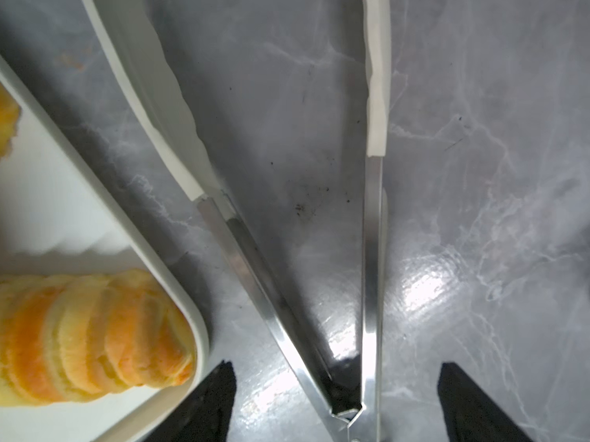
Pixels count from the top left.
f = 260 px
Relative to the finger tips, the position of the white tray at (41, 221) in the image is higher.
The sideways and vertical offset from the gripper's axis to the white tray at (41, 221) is 14 centimeters to the left and 3 centimeters up.
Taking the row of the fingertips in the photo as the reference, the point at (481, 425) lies below it.
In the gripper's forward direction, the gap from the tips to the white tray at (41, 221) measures 5 centimeters.
